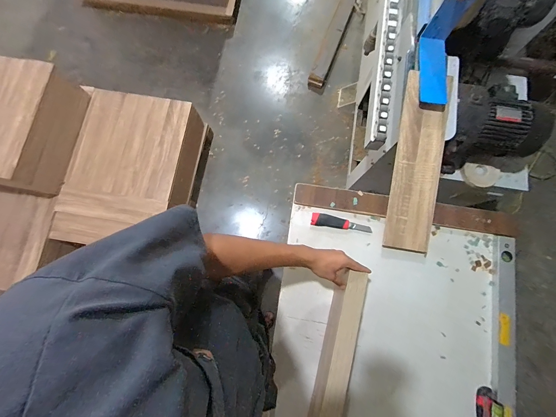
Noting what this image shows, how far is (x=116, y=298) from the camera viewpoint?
207mm

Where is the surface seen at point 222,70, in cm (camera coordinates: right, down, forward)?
(-40.6, -101.4, 187.6)

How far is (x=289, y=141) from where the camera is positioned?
1772 millimetres

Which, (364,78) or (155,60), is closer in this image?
(364,78)

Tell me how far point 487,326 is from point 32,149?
1821 millimetres

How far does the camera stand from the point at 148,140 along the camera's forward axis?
1.361m

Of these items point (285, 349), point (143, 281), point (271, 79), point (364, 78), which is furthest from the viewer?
point (271, 79)

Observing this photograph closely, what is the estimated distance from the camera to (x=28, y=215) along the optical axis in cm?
132.5

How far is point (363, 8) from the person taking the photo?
190.6 cm

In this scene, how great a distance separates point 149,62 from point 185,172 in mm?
1133

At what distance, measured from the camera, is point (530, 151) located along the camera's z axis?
1011 mm

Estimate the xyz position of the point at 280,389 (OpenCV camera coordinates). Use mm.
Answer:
(9, 535, 760)

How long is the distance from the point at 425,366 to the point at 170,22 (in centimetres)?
256.6

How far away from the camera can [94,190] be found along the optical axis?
1305 millimetres

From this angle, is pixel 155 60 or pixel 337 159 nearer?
pixel 337 159

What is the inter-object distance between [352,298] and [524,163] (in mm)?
1016

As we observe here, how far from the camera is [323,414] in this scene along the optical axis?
62.1 cm

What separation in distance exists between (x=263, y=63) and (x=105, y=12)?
1.247m

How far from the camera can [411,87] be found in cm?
80.0

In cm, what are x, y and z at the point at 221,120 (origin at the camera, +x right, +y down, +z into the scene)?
(-39.9, -61.6, 179.4)

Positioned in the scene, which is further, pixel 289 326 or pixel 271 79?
pixel 271 79

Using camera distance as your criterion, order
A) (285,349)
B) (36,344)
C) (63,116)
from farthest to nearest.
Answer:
1. (63,116)
2. (285,349)
3. (36,344)

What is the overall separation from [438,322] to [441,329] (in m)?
0.023
